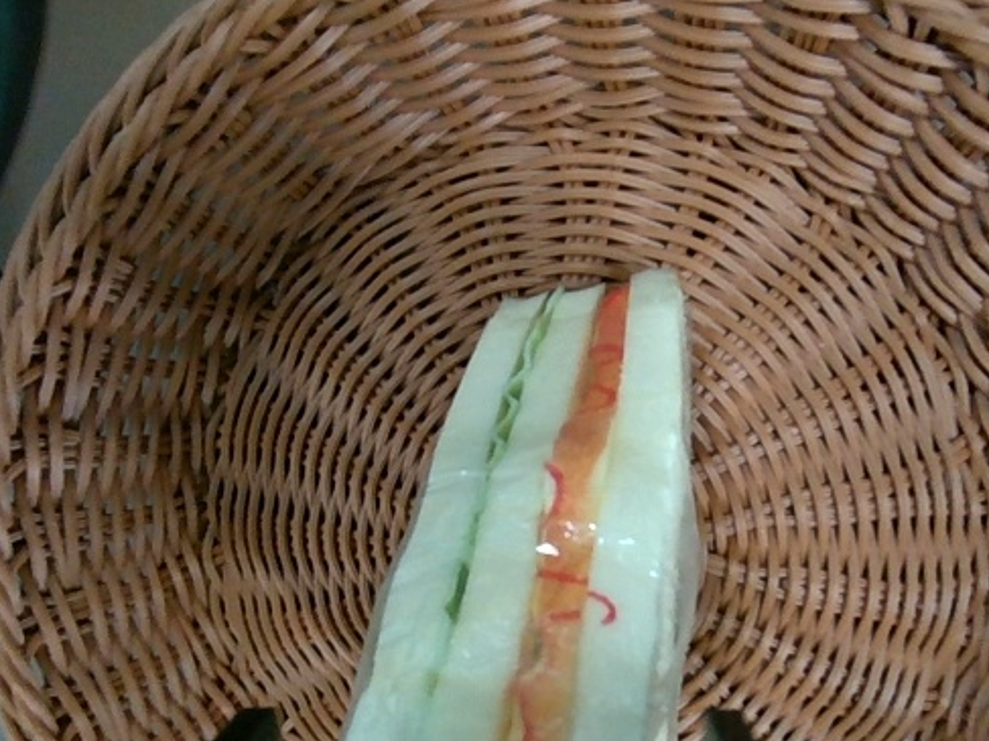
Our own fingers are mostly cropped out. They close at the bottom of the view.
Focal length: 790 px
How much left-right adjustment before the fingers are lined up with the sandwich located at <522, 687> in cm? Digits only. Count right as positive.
0.7
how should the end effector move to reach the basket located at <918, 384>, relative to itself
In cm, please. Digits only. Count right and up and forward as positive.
[10.1, 6.9, 4.0]
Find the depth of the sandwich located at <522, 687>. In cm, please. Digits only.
12.4
